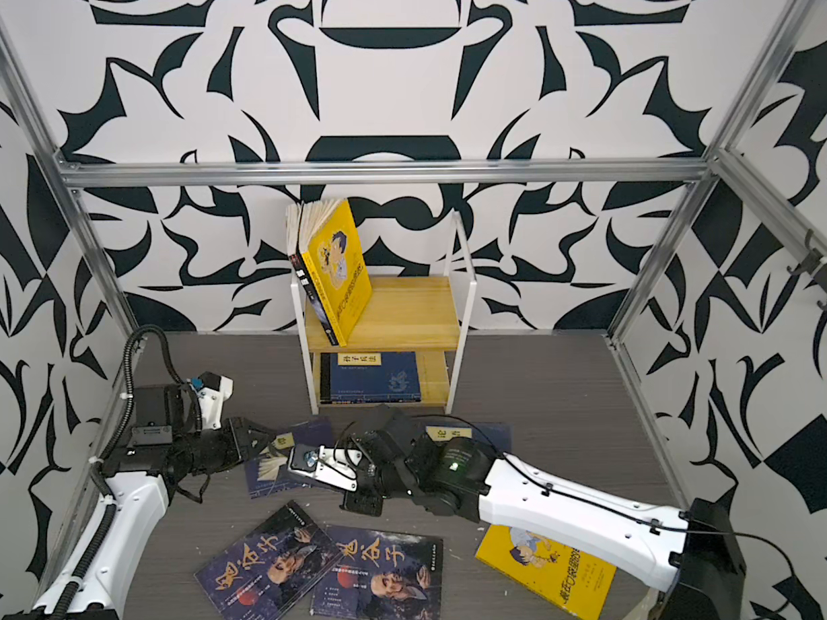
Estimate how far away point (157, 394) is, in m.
0.650
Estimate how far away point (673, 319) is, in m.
1.077
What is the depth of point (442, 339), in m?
0.938
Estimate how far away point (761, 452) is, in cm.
85.0
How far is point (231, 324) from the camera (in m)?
1.270
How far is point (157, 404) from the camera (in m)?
0.651
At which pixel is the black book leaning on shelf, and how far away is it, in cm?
(298, 260), 78.5 cm
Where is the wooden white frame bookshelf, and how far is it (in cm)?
(406, 345), 94.2 cm
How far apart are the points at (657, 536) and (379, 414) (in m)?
0.290
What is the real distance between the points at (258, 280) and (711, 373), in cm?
94.9
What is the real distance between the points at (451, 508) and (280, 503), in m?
0.487
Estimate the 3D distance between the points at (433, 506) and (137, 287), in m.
0.933
